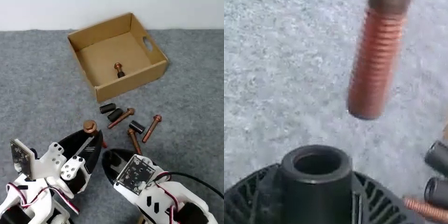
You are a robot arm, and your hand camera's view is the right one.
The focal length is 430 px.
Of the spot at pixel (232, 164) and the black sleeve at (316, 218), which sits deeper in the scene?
The spot at pixel (232, 164)
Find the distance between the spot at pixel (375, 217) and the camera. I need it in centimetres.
Around 10.9 cm
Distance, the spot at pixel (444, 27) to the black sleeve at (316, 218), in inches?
Around 13.1 in
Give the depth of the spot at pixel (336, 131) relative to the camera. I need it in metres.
Around 0.306 m
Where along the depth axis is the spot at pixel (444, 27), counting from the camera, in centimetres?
Around 41.3 cm
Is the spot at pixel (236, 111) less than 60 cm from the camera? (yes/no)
Yes
